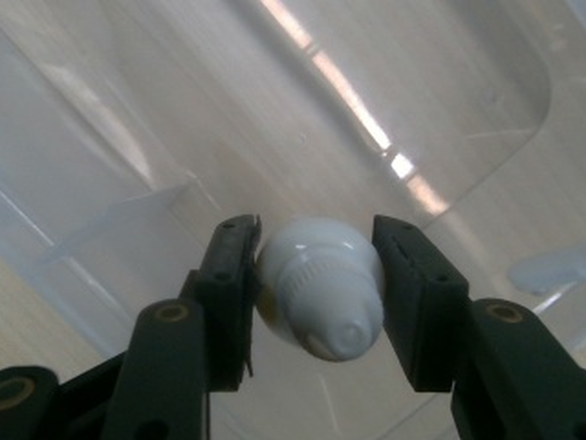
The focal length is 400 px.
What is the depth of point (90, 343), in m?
0.21
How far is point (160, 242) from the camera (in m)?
0.20
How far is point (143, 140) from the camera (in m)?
0.19
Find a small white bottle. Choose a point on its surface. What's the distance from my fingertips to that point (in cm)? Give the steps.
Where the fingertips would meet: at (307, 243), depth ≈ 11.2 cm
Small white bottle: at (321, 274), depth ≈ 7.9 cm
Ahead = object depth − fingertip depth = 7.9 − 11.2 = -3.3 cm
Right of the fingertips ≈ 0.0 cm
Down from the fingertips ≈ 0.4 cm
Distance = √(ahead² + right² + down²) = √((-3.3)² + 0.0² + 0.4²) = 3.3 cm
